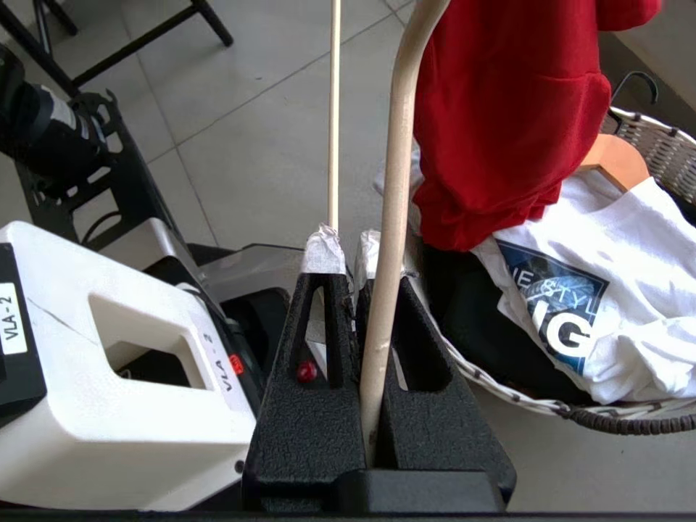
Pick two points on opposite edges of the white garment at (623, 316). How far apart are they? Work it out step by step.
Physical size ~ 23.9 cm
Opposite edges: (610, 401), (644, 181)
Size in the image = sqrt((644 - 610)**2 + (401 - 181)**2) = 223 px
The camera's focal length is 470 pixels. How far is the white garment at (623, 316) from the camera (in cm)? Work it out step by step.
Depth = focal length * physical size / size in the image = 470 * 23.9 / 223 = 50.4 cm
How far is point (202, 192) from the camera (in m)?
1.125
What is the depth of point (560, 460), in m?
0.753
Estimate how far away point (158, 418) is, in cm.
29.5
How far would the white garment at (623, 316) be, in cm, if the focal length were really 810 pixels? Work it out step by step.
Depth = focal length * physical size / size in the image = 810 * 23.9 / 223 = 86.8 cm
